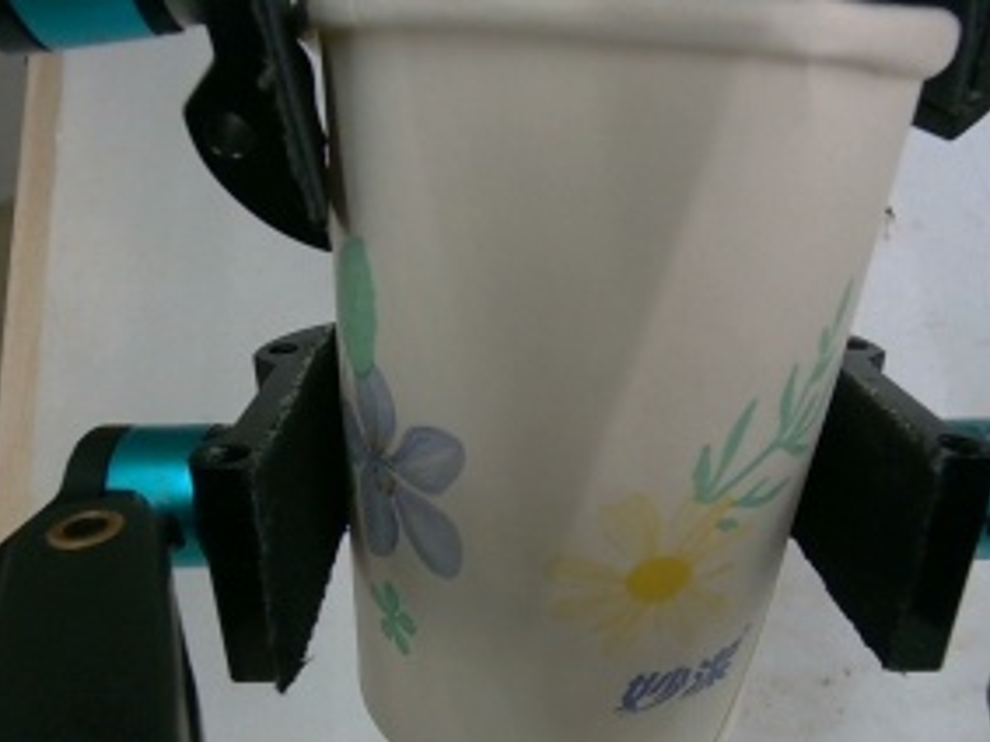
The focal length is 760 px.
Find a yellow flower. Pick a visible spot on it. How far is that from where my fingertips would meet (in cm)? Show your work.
Where the fingertips would meet: at (559, 463), depth ≈ 11.2 cm
Yellow flower: at (655, 589), depth ≈ 6.6 cm
Ahead = object depth − fingertip depth = 6.6 − 11.2 = -4.6 cm
Right of the fingertips ≈ 0.5 cm
Down from the fingertips ≈ 0.8 cm
Total distance = √(ahead² + right² + down²) = √((-4.6)² + 0.5² + 0.8²) = 4.7 cm
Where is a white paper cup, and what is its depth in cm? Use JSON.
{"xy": [617, 162], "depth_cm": 5.0}
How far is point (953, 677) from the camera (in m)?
0.199
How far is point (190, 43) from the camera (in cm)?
24.5
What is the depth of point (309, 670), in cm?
18.5
